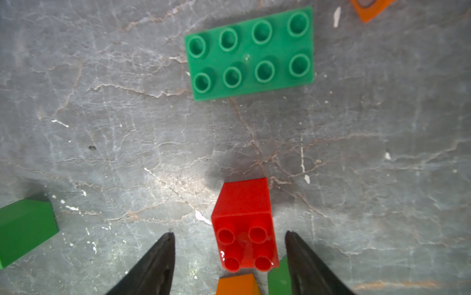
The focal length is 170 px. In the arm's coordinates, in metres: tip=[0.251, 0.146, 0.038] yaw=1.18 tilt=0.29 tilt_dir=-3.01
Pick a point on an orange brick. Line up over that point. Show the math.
Orange brick: at (237, 284)
Where the gripper would land: (231, 241)
Gap right in the image ≈ 0.001 m
Gap up in the image ≈ -0.060 m
Image right, in the arm's axes = (cos(yaw), sin(yaw)) = (cos(1.18), sin(1.18)) = (0.381, 0.925)
Image up, in the arm's axes = (-sin(yaw), cos(yaw)) = (-0.925, 0.381)
Move = gap right × image right + gap up × image up = 0.001 × (0.381, 0.925) + (-0.060) × (-0.925, 0.381) = (0.056, -0.022) m
Goal = tip + move = (0.251, 0.146) + (0.056, -0.022) = (0.307, 0.124) m
Length of the move = √(0.056² + (-0.022)²) = 0.060 m
Lined up before the move (within 0.02 m)? 0.060 ≥ 0.02, so no
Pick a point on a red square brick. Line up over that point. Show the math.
Red square brick: at (243, 204)
Where the gripper would land: (231, 241)
Gap right in the image ≈ 0.006 m
Gap up in the image ≈ 0.021 m
Image right, in the arm's axes = (cos(yaw), sin(yaw)) = (cos(1.18), sin(1.18)) = (0.381, 0.925)
Image up, in the arm's axes = (-sin(yaw), cos(yaw)) = (-0.925, 0.381)
Move = gap right × image right + gap up × image up = 0.006 × (0.381, 0.925) + 0.021 × (-0.925, 0.381) = (-0.017, 0.014) m
Goal = tip + move = (0.251, 0.146) + (-0.017, 0.014) = (0.234, 0.160) m
Length of the move = √((-0.017)² + 0.014²) = 0.022 m
Lined up before the move (within 0.02 m)? 0.022 ≥ 0.02, so no
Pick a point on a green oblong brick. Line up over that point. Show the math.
Green oblong brick: at (250, 53)
Where the gripper would land: (231, 241)
Gap right in the image ≈ 0.007 m
Gap up in the image ≈ 0.096 m
Image right, in the arm's axes = (cos(yaw), sin(yaw)) = (cos(1.18), sin(1.18)) = (0.381, 0.925)
Image up, in the arm's axes = (-sin(yaw), cos(yaw)) = (-0.925, 0.381)
Move = gap right × image right + gap up × image up = 0.007 × (0.381, 0.925) + 0.096 × (-0.925, 0.381) = (-0.086, 0.043) m
Goal = tip + move = (0.251, 0.146) + (-0.086, 0.043) = (0.165, 0.189) m
Length of the move = √((-0.086)² + 0.043²) = 0.096 m
Lined up before the move (within 0.02 m)? 0.096 ≥ 0.02, so no
